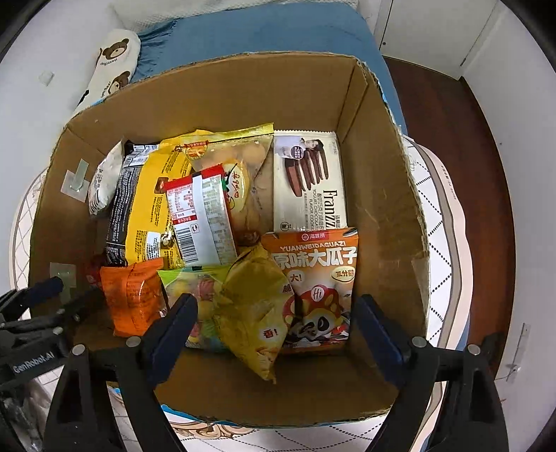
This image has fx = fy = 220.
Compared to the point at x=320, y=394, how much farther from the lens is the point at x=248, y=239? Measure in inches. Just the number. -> 3.1
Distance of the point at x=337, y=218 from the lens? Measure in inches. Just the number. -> 7.1
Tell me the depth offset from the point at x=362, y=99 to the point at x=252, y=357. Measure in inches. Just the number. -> -1.1
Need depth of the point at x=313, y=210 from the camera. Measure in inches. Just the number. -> 7.2
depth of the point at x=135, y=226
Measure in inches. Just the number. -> 7.2
